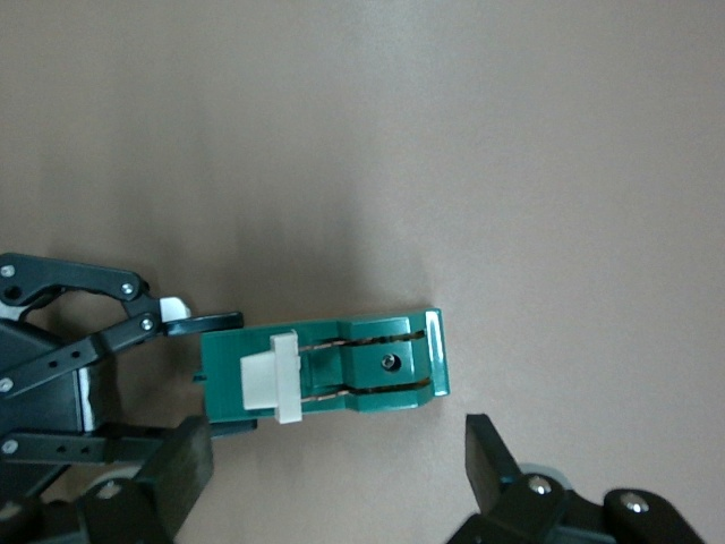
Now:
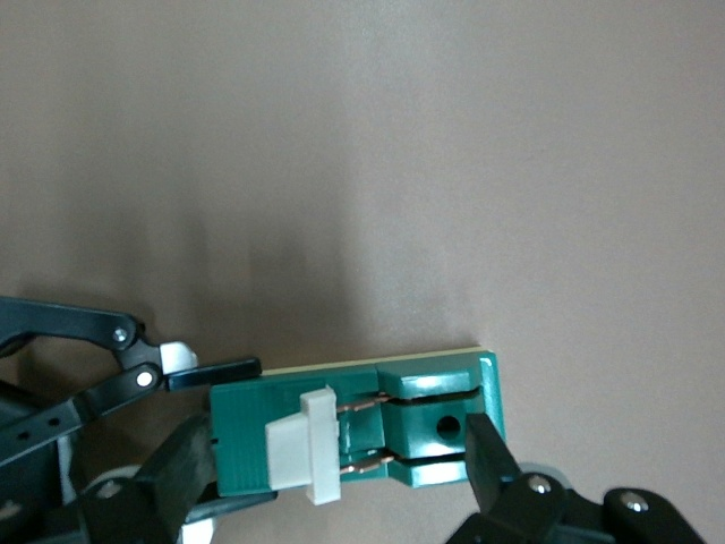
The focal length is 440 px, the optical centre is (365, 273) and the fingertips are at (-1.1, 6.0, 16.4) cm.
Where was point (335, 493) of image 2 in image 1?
[297, 416]
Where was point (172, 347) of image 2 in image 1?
[170, 301]
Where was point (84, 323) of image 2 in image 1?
[98, 278]
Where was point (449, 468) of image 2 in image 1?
[392, 397]
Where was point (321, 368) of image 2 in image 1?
[294, 322]
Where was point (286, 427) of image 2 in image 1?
[256, 360]
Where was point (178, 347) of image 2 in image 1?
[175, 301]
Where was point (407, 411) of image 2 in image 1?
[356, 350]
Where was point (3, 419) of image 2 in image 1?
[36, 351]
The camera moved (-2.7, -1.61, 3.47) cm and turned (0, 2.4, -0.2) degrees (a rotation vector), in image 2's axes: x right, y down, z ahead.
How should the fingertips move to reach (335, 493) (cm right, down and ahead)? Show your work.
In image 1: (297, 416)
Lens distortion: small
Without the rotation = (297, 416) rotated by (0, -2.4, 0.2) degrees = (277, 417)
Parallax in y = 417 − 493 = -76 px
Pixels from centre = 417 − 273 = 144 px
Depth = (focal length × move down − pixels from centre × move ahead) ÷ parallax = (440 × (-1.61) − 144 × 3.47) ÷ (-76) = (-708.4 − 499.68) ÷ (-76) = -1208.08 ÷ (-76) = 15.9 cm
Right of the camera = (x − centre x) × depth ÷ focal length = (335 − 365) × 15.9 ÷ 440 = -1.1 cm
Down from the camera = (y − centre y) × depth ÷ focal length = (493 − 273) × 15.9 ÷ 440 = 8.0 cm
Offset = (right, down, depth) − fingertips = (-1.1, 8.0, 15.9) − (-1.1, 6.0, 16.4) = (0.0, 2.0, -0.5) cm
Between the fingers? no
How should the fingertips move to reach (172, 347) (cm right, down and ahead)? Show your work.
In image 1: (170, 301)
Lens distortion: small
Without the rotation = (170, 301) rotated by (0, -2.4, 0.2) degrees = (147, 301)
Parallax in y = 301 − 347 = -46 px
Pixels from centre = 301 − 273 = 28 px
Depth = (focal length × move down − pixels from centre × move ahead) ÷ parallax = (440 × (-1.61) − 28 × 3.47) ÷ (-46) = (-708.4 − 97.16) ÷ (-46) = -805.56 ÷ (-46) = 17.5 cm
Right of the camera = (x − centre x) × depth ÷ focal length = (172 − 365) × 17.5 ÷ 440 = -7.7 cm
Down from the camera = (y − centre y) × depth ÷ focal length = (347 − 273) × 17.5 ÷ 440 = 2.9 cm
Offset = (right, down, depth) − fingertips = (-7.7, 2.9, 17.5) − (-1.1, 6.0, 16.4) = (-6.6, -3.1, 1.1) cm
Between the fingers? no
